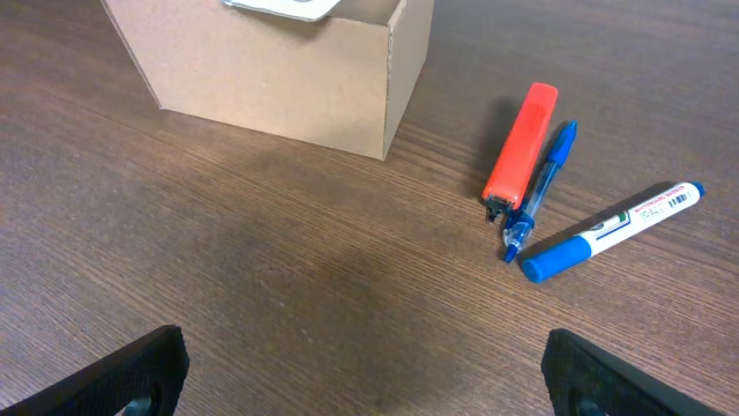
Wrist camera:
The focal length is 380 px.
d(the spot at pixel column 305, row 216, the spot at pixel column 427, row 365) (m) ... 0.116
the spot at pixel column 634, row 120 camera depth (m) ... 0.300
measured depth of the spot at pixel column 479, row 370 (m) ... 0.189
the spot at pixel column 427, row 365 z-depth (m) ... 0.191
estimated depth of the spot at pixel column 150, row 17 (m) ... 0.234
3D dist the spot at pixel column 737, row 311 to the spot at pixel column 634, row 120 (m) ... 0.158
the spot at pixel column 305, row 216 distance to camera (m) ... 0.244
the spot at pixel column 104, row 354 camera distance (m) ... 0.193
